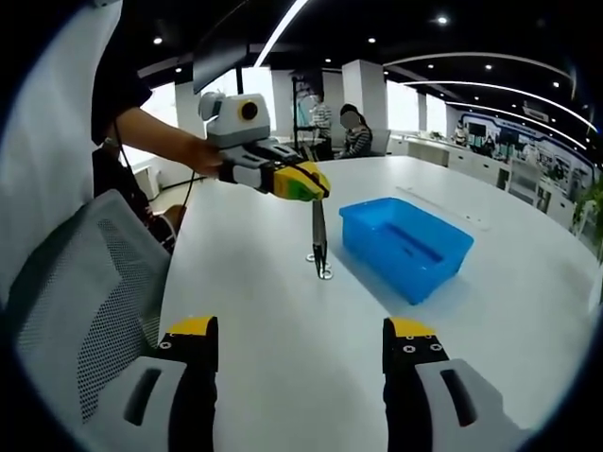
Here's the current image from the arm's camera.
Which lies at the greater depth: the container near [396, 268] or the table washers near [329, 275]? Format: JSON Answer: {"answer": "table washers"}
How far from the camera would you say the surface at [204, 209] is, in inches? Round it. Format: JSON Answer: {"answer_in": 18}
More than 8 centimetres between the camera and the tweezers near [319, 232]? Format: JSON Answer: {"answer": true}
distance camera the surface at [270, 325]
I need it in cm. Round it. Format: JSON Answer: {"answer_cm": 18}
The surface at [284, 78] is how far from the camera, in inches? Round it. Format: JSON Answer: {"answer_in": 145}
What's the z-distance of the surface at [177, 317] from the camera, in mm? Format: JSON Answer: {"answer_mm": 181}
